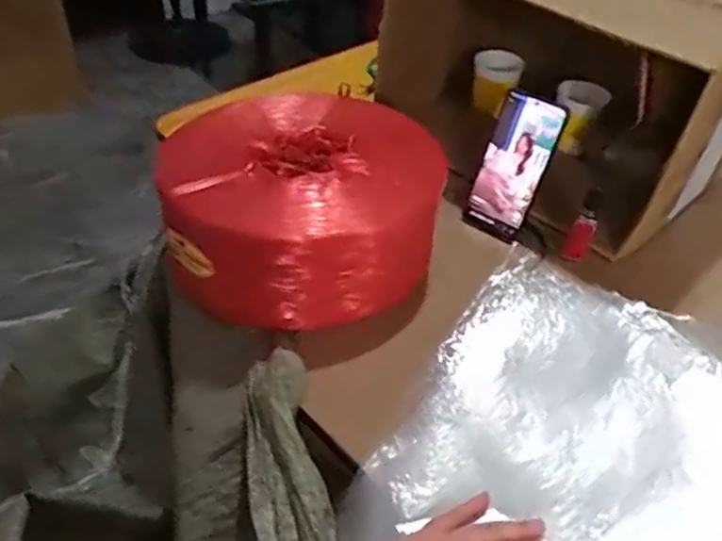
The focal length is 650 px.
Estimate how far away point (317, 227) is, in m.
0.579
